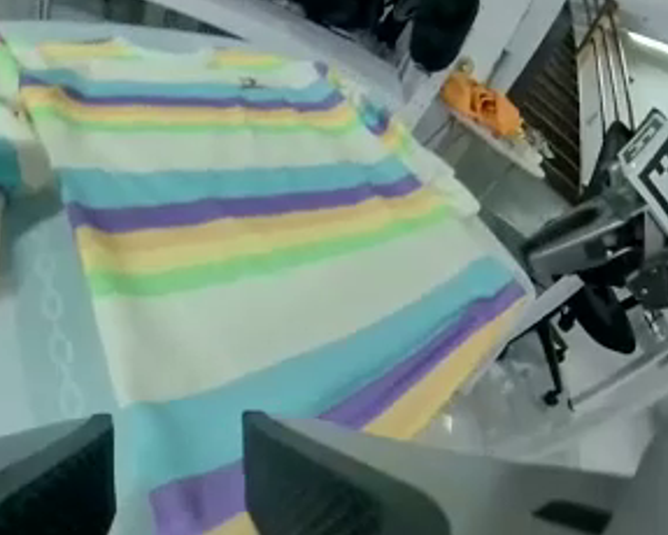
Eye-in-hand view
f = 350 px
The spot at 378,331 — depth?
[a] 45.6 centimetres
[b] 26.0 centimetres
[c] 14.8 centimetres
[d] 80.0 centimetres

[b]

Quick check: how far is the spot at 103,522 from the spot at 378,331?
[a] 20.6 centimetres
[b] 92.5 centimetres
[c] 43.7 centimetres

[a]

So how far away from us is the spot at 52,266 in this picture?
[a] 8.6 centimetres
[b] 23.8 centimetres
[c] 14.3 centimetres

[c]

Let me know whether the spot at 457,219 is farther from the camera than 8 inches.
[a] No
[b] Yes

[b]

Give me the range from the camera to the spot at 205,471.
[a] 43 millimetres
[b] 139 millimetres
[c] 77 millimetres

[b]

